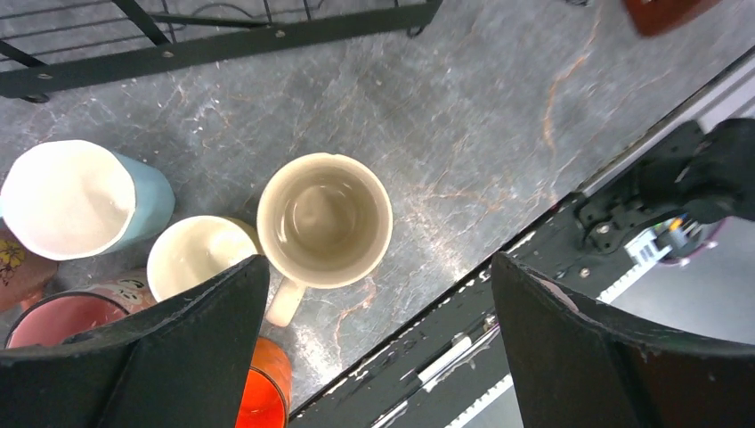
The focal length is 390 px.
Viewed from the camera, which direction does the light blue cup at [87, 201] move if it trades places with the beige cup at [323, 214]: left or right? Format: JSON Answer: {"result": "right"}
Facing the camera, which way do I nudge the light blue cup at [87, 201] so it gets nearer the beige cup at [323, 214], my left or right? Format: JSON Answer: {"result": "left"}
